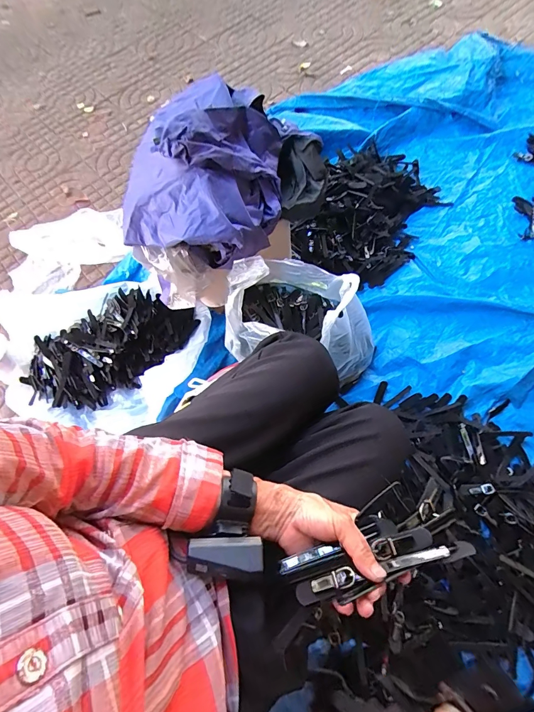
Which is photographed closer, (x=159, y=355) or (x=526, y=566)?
(x=526, y=566)

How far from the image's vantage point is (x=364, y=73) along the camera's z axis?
141.8 cm

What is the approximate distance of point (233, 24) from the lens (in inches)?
68.84

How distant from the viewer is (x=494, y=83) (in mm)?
1265

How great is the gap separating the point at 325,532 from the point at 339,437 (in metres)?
0.12

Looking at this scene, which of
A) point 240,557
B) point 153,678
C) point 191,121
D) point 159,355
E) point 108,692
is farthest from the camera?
point 159,355

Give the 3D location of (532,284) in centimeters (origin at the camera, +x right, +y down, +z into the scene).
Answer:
(69.0, -18.7, 92.7)

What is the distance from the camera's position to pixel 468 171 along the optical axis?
3.742 feet

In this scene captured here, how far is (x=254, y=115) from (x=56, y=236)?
737 millimetres

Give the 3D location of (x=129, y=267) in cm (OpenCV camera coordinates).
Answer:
(-37.5, -24.3, 97.4)

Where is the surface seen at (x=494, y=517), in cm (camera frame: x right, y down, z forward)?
(42.5, 30.1, 66.6)

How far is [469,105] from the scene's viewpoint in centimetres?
122.0

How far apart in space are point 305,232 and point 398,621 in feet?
3.01

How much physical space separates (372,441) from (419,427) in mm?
414

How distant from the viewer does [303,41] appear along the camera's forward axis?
161.9 cm

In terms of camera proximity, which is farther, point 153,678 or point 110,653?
point 153,678

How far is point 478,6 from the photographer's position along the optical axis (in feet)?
5.35

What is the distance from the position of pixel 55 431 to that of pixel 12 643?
167 mm

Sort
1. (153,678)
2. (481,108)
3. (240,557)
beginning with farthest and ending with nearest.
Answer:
(481,108), (240,557), (153,678)

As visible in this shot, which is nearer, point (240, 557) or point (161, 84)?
point (240, 557)

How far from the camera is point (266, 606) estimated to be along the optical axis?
337mm

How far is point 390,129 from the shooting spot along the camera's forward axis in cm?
120.5

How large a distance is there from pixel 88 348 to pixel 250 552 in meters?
0.67
